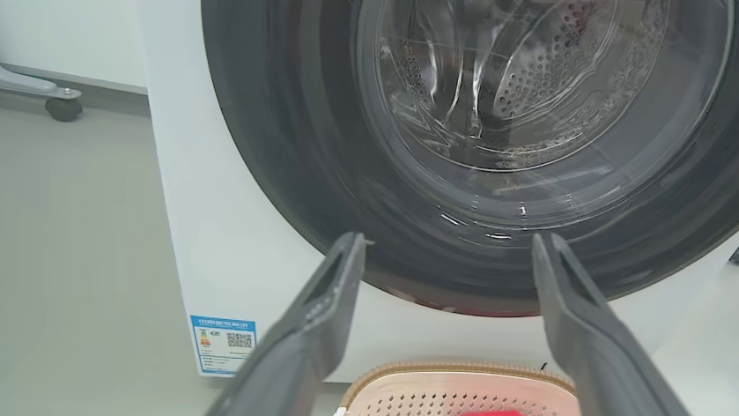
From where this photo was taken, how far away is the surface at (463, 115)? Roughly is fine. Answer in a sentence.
Along the camera's viewing axis, the surface at (463, 115) is 37 cm out.

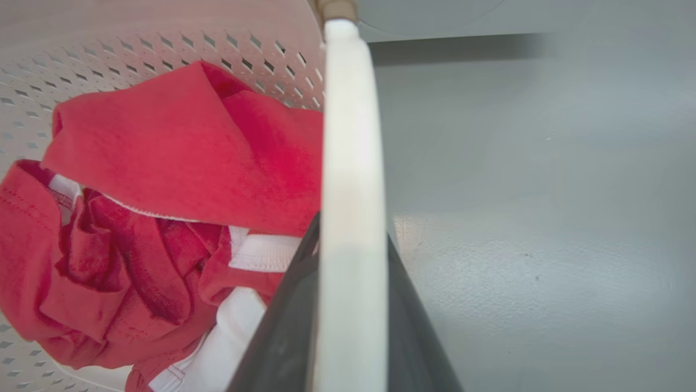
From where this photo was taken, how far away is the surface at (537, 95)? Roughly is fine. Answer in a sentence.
Along the camera's viewing axis, the surface at (537, 95) is 23 cm out.

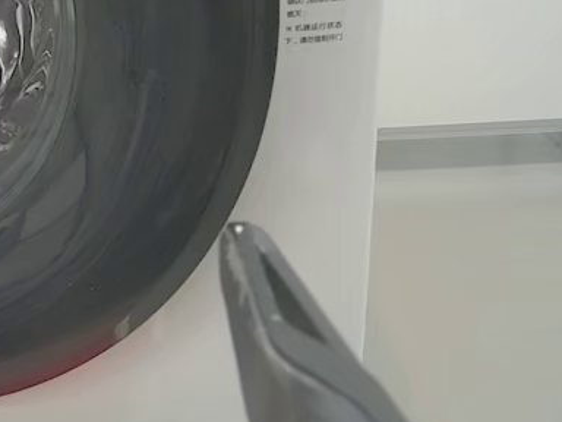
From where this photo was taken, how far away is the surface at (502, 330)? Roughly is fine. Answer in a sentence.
Along the camera's viewing axis, the surface at (502, 330) is 84 cm out.

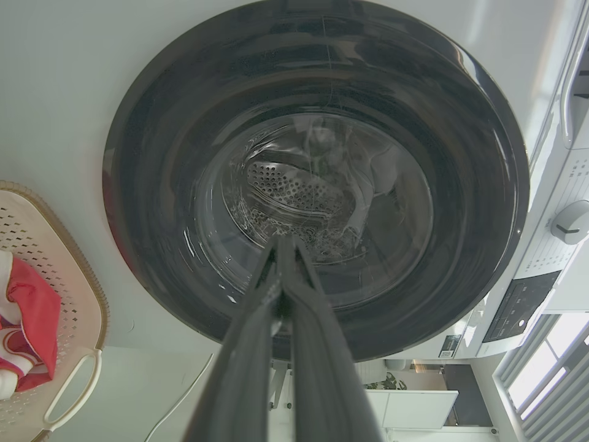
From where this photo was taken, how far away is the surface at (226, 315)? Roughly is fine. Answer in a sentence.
Along the camera's viewing axis, the surface at (226, 315) is 43 cm out.

